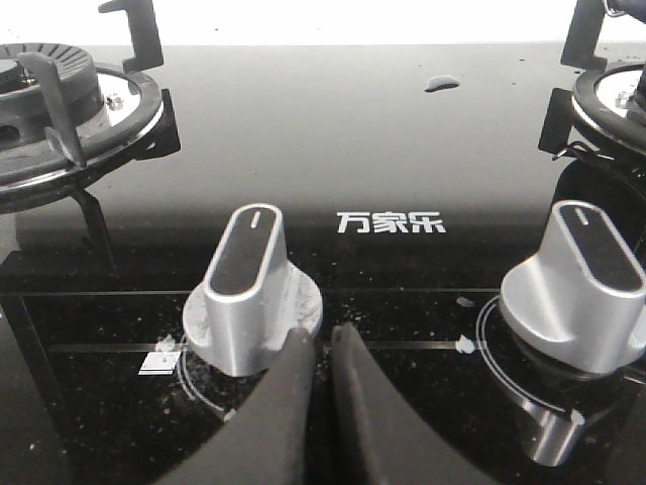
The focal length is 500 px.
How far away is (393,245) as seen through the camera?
0.671ft

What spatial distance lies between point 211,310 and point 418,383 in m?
0.07

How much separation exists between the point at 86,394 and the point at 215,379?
38mm

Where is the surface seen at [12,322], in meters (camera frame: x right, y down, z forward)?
(-0.107, 0.035, 0.173)

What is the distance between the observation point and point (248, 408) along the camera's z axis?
7.3 cm

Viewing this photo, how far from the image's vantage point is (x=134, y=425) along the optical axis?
7.4cm

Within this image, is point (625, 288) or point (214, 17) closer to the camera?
point (625, 288)

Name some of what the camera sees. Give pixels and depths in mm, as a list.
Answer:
- silver knob [247, 289]: 125 mm

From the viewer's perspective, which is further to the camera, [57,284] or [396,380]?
[57,284]

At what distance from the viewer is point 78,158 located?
9.33 inches

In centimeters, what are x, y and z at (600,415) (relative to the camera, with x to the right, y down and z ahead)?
(7.7, 5.4, 13.9)

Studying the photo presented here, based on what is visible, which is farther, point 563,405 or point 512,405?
point 563,405

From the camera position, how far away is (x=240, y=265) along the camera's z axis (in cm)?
13.1

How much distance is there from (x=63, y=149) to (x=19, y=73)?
0.08 metres

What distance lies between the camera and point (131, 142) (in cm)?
27.4

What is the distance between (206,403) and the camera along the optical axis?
0.466ft

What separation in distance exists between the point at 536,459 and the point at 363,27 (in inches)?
19.55

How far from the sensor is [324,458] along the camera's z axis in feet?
0.32
